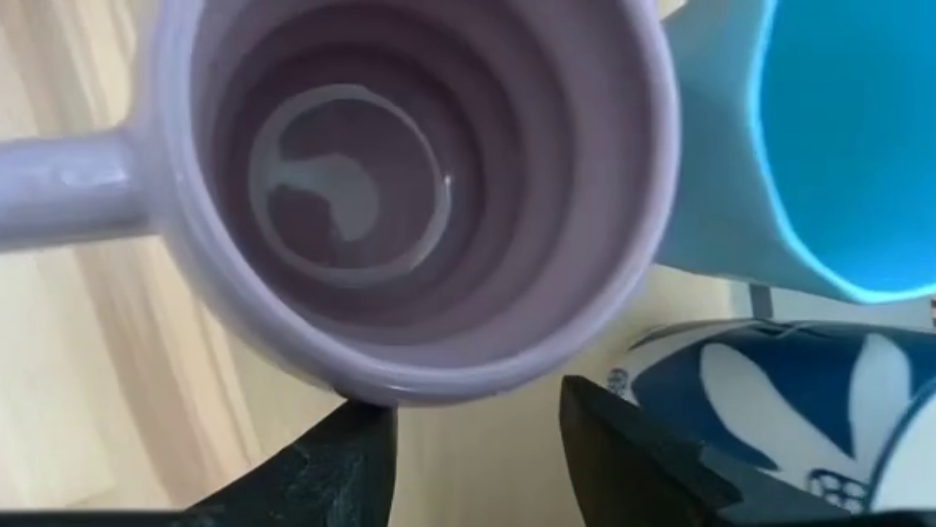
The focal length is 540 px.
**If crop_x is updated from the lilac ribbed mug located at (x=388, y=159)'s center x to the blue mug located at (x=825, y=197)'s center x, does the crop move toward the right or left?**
Right.

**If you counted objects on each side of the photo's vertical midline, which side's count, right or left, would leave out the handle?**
Right.

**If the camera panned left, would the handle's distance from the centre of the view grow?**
No.

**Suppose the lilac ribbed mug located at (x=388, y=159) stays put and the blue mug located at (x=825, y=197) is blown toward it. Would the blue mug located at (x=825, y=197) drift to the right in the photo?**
No.

